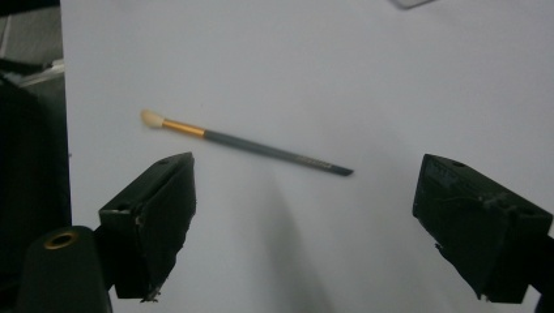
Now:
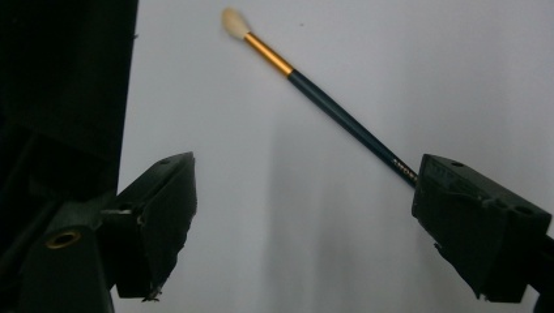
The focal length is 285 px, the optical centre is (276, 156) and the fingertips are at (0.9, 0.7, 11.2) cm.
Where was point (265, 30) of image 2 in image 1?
[176, 115]
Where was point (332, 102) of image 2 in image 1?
[244, 141]
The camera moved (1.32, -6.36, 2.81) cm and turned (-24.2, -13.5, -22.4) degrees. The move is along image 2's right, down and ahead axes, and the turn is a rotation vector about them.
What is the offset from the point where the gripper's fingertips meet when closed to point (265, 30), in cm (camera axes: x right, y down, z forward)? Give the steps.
Match in image 1: (176, 115)
Lens distortion: small
Without the rotation = (176, 115) rotated by (24.2, 13.5, 22.4) degrees = (286, -46)
Parallax in y = -46 - 30 = -76 px
Pixels from centre = -46 - 156 = -202 px
Depth = (focal length * move down - pixels from centre * move ahead) / parallax = (285 * (-6.36) - (-202) * 2.81) / (-76) = (-1812.6 - (-567.62)) / (-76) = -1244.98 / (-76) = 16.4 cm
Right of the camera = (x - centre x) * depth / focal length = (265 - 276) * 16.4 / 285 = -0.6 cm
Down from the camera = (y - centre y) * depth / focal length = (30 - 156) * 16.4 / 285 = -7.3 cm
From the fingertips = (right, down, depth) - fingertips = (-0.6, -7.3, 16.4) - (0.9, 0.7, 11.2) = (-1.5, -8.0, 5.2) cm
Is that point where the fingertips would close? no
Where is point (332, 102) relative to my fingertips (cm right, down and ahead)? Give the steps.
Match in image 1: (244, 141)
Lens distortion: small
Without the rotation = (244, 141) rotated by (24.2, 13.5, 22.4) degrees = (346, 13)
Parallax in y = 13 - 102 = -89 px
Pixels from centre = 13 - 156 = -143 px
Depth = (focal length * move down - pixels from centre * move ahead) / parallax = (285 * (-6.36) - (-143) * 2.81) / (-89) = (-1812.6 - (-401.83)) / (-89) = -1410.77 / (-89) = 15.9 cm
Right of the camera = (x - centre x) * depth / focal length = (332 - 276) * 15.9 / 285 = 3.1 cm
Down from the camera = (y - centre y) * depth / focal length = (102 - 156) * 15.9 / 285 = -3.0 cm
From the fingertips = (right, down, depth) - fingertips = (3.1, -3.0, 15.9) - (0.9, 0.7, 11.2) = (2.2, -3.7, 4.7) cm
Is that point where the fingertips would close? no
